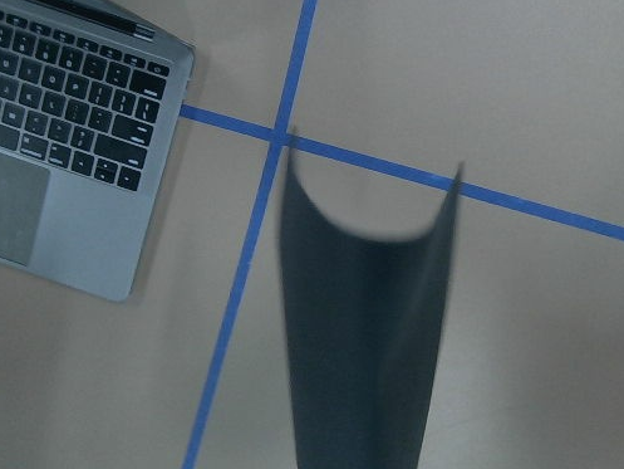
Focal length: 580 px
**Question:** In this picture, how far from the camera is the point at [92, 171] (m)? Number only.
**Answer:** 0.455

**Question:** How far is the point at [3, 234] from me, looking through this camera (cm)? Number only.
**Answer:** 47.4

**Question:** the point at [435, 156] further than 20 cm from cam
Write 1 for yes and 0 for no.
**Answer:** 1

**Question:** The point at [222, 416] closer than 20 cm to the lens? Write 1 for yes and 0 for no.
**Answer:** 0

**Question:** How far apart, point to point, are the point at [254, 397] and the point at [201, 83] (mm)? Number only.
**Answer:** 260

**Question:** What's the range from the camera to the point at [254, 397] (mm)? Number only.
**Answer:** 494

